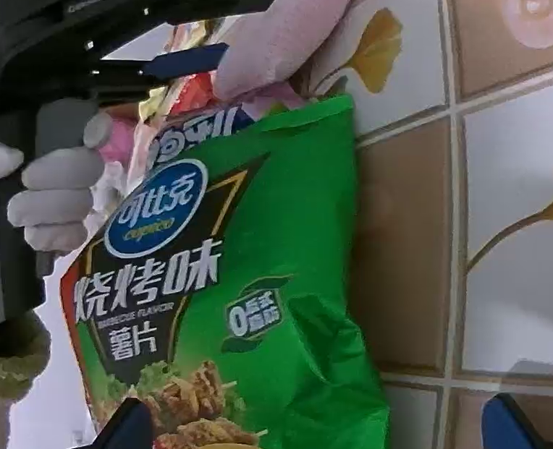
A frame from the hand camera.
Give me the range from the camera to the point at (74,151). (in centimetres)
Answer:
19.8 cm
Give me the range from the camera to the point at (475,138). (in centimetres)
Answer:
11.8 cm
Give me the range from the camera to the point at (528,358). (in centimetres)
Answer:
8.7 cm
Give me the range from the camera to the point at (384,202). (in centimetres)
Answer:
14.4 cm
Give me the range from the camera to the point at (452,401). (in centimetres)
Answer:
10.2 cm
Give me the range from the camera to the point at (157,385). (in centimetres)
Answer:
13.9 cm
